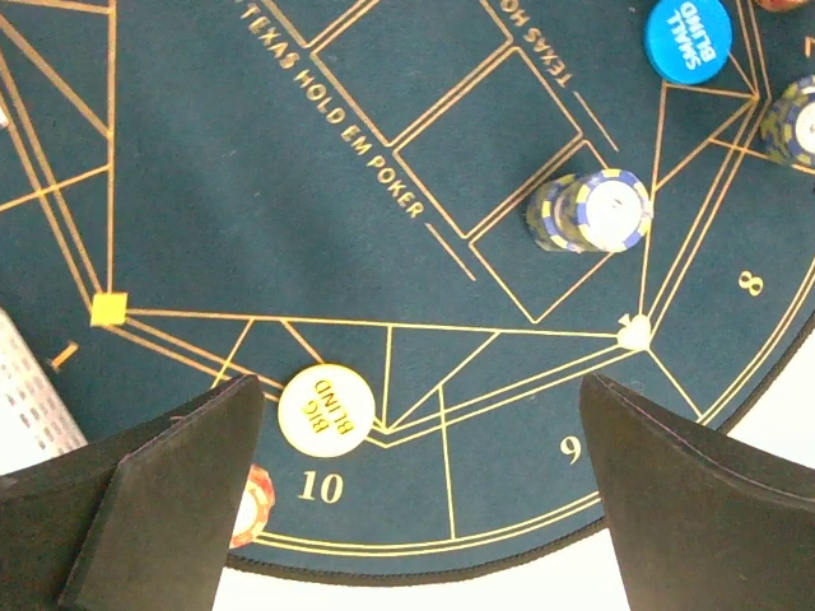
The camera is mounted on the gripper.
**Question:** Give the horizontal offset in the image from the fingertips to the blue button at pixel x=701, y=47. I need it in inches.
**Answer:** About 6.0 in to the right, I think.

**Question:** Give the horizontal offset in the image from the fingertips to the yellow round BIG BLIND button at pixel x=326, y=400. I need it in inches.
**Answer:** About 2.1 in to the left, I think.

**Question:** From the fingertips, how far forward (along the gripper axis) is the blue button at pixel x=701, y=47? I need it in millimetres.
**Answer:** 226 mm more.

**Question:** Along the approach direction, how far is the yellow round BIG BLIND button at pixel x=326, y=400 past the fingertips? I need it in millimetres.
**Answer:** I'd say 70 mm.

